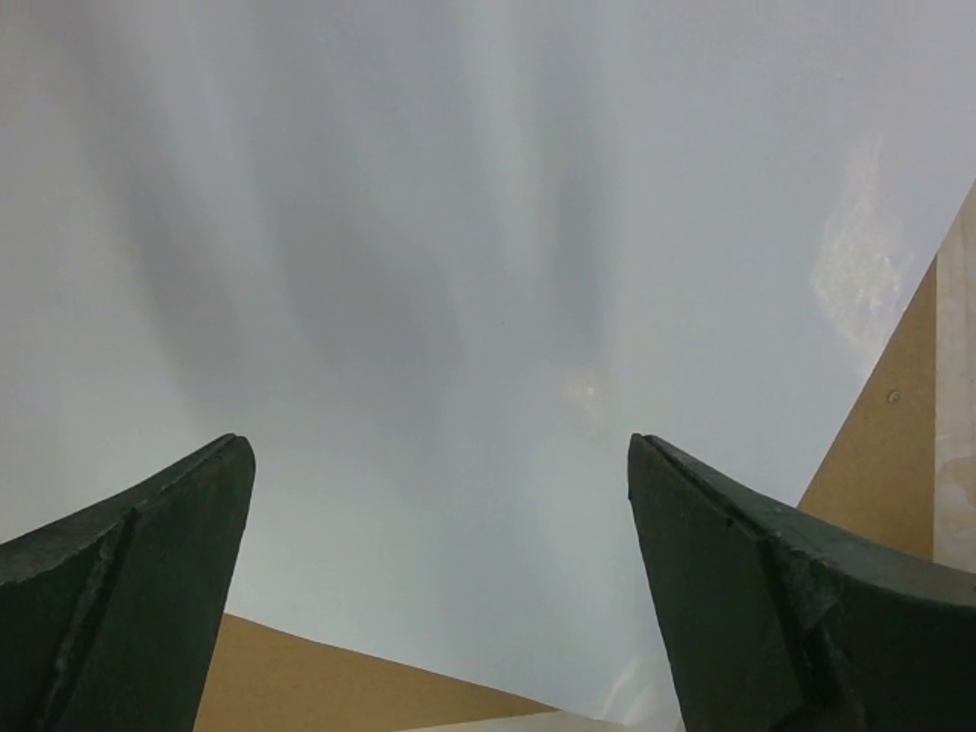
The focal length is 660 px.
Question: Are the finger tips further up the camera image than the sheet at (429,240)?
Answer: No.

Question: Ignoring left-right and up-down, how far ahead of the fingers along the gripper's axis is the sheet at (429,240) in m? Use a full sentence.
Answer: Ignoring sideways offset, the sheet at (429,240) is ahead of the fingertips along the gripper's axis by 0.086 meters.

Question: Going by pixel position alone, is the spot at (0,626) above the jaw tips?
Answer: No.

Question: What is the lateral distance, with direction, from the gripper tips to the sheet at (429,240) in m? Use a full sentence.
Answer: Compared with the fingertips, the sheet at (429,240) sits off to the side by 0.003 meters to the left.

